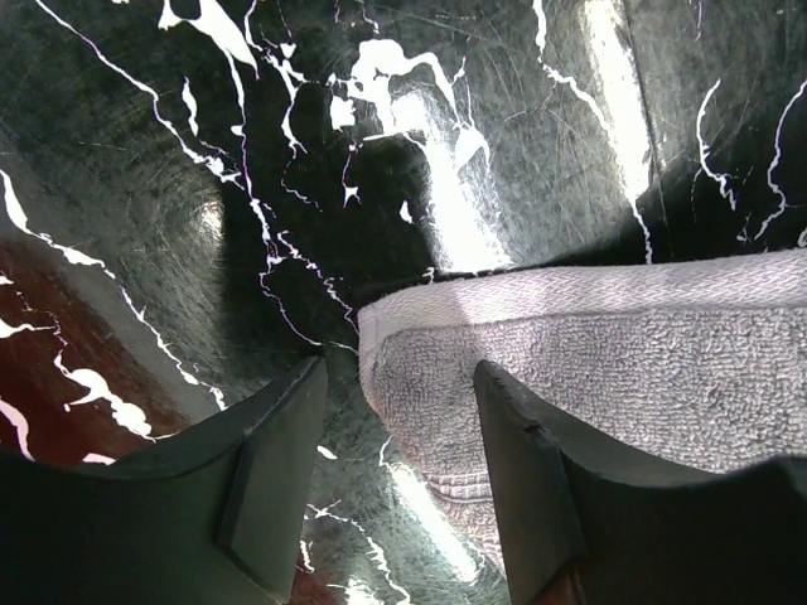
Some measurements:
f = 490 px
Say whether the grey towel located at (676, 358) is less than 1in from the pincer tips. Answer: No.
